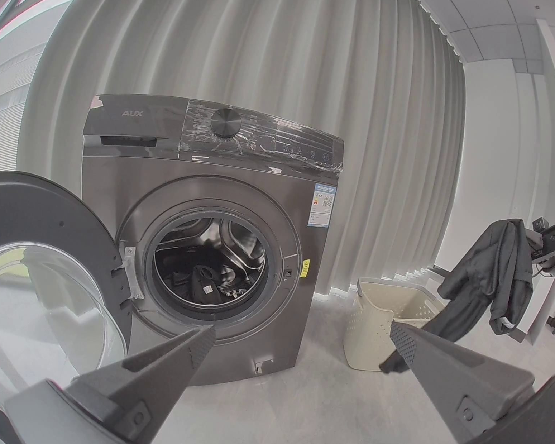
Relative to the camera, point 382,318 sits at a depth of 0.54 metres.
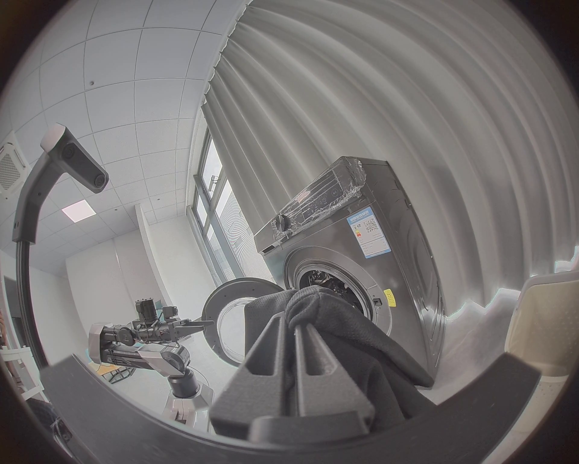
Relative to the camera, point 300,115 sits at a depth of 0.84 metres.
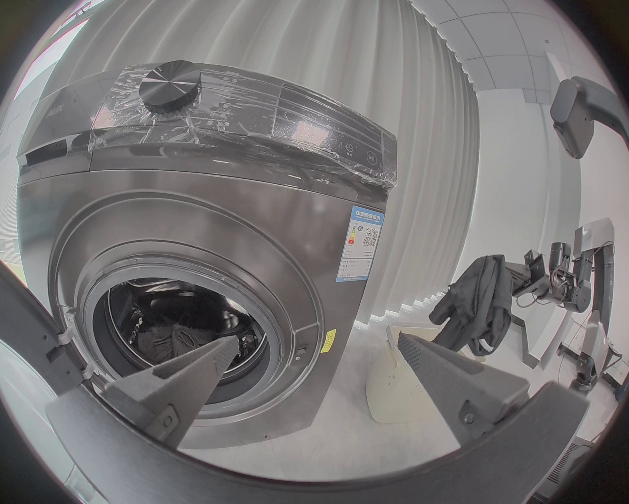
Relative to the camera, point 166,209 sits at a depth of 0.13 metres.
